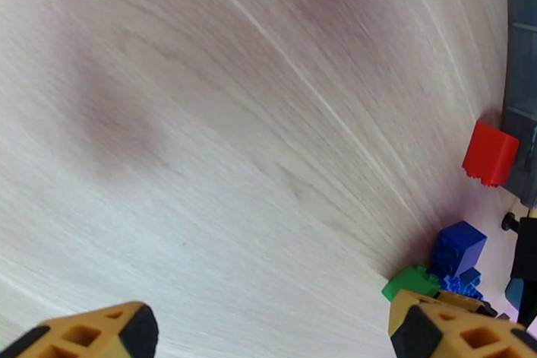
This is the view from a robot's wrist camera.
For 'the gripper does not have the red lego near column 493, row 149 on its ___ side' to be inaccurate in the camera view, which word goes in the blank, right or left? right
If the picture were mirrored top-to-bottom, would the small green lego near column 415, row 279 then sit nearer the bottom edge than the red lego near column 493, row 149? no
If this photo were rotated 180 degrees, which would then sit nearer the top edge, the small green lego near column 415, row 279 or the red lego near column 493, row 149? the small green lego
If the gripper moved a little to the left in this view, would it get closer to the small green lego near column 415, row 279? no
